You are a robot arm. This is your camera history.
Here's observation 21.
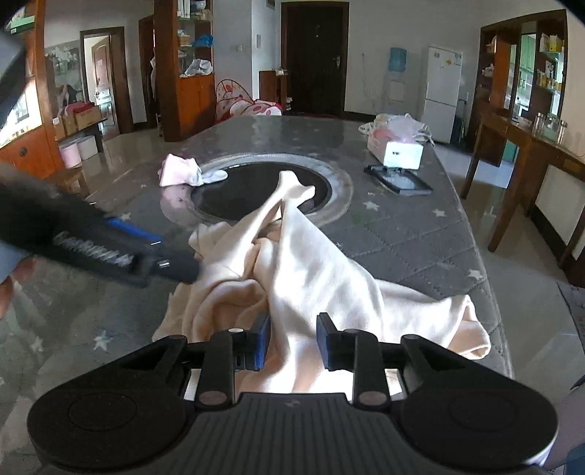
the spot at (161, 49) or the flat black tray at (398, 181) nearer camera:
flat black tray at (398, 181)
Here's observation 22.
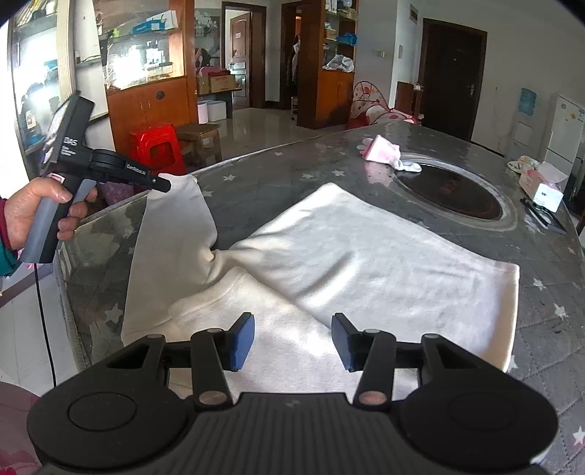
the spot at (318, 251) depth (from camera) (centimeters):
27
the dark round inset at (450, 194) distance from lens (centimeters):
42
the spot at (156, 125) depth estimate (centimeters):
164
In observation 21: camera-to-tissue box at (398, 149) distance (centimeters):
49
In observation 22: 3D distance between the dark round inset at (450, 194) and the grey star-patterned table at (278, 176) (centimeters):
31
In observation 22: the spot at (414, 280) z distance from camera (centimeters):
24
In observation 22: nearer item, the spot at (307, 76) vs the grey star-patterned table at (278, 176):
grey star-patterned table at (278, 176)
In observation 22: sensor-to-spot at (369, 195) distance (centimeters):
39
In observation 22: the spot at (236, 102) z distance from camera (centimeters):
433
